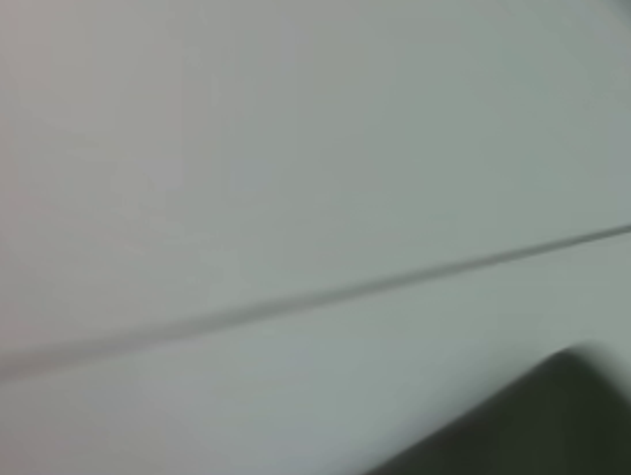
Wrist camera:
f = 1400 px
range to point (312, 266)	57.5 centimeters
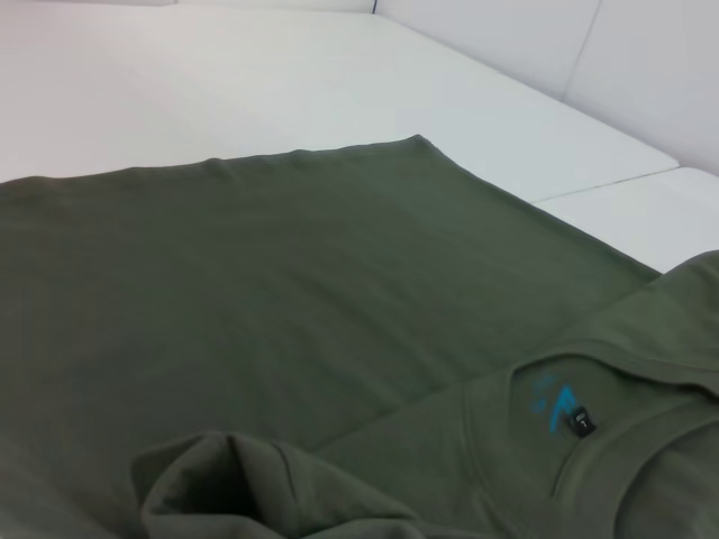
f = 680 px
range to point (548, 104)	94.7 centimeters
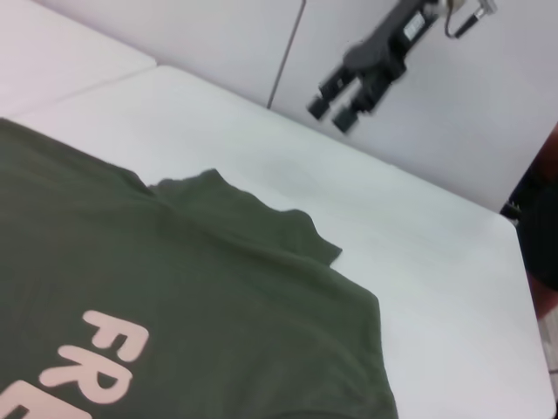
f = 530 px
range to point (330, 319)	44.9 centimeters
